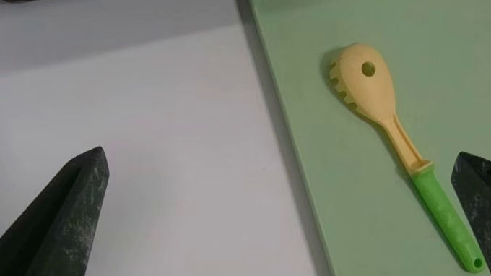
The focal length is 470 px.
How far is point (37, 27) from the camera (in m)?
0.32
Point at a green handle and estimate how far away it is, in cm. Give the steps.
Location: (453, 227)
Endpoints: (420, 170), (478, 272)
Span in pixels = √((478 − 420)² + (272 − 170)²) = 117 px
Physical span ≈ 7.6 cm
Distance from the camera = focal length × physical span / span in pixels = 470 × 7.6 / 117 = 30.5 cm
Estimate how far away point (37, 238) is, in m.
0.09
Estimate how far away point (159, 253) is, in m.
0.29
